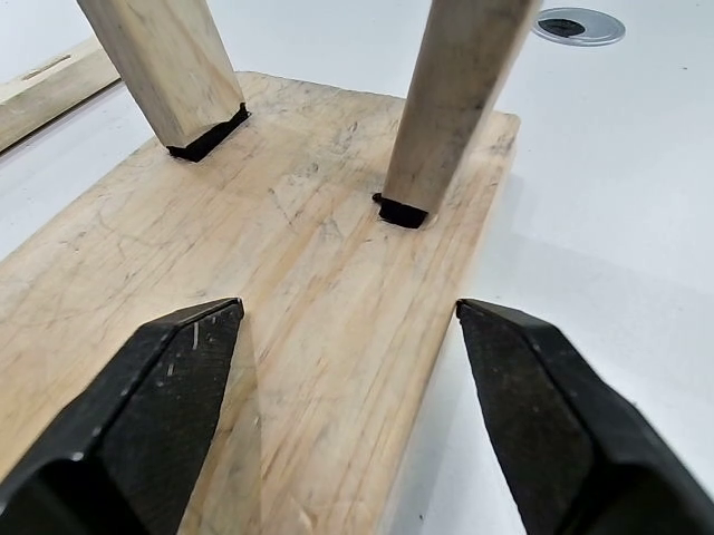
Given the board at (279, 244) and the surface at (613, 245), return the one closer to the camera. It looks like the board at (279, 244) is nearer.
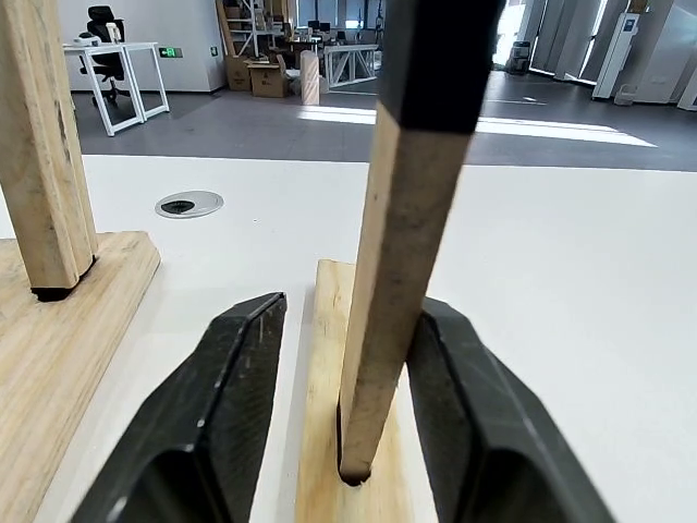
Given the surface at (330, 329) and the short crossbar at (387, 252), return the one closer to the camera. It looks like the short crossbar at (387, 252) is nearer.
